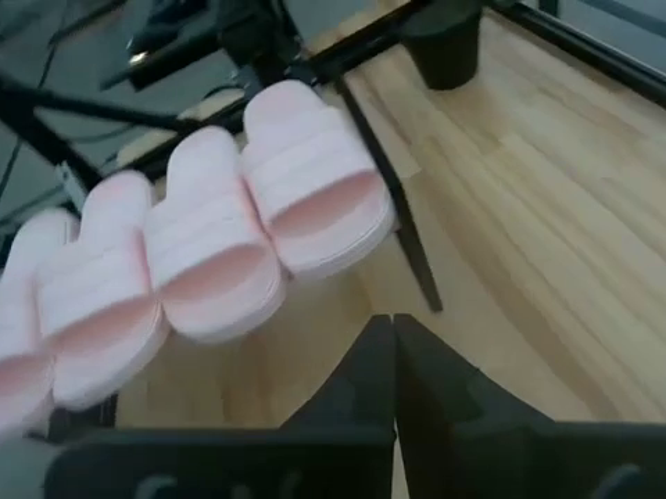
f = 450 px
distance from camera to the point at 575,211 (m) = 0.448
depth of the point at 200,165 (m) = 0.422
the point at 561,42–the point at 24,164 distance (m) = 3.561
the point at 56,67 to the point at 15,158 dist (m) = 1.286
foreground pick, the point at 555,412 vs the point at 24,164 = point at 555,412
